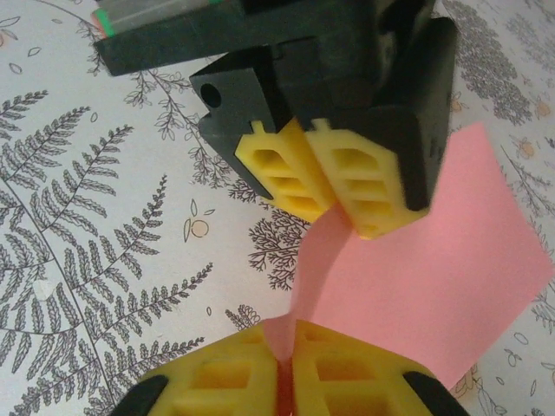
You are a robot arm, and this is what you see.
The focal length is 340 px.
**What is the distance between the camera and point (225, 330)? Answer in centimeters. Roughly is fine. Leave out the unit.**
13

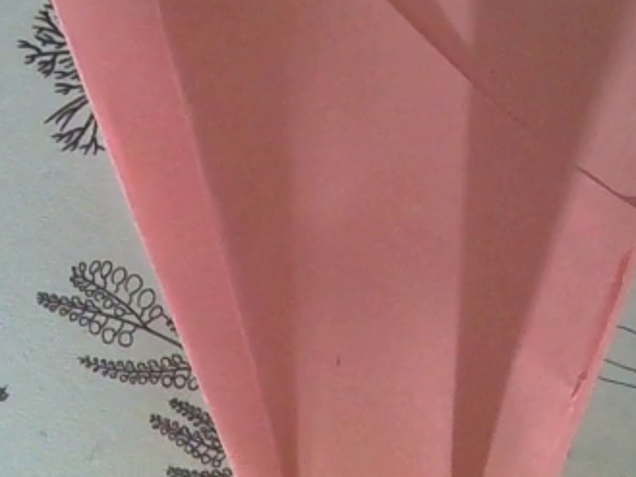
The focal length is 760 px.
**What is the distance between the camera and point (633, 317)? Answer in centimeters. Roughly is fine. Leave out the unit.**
11

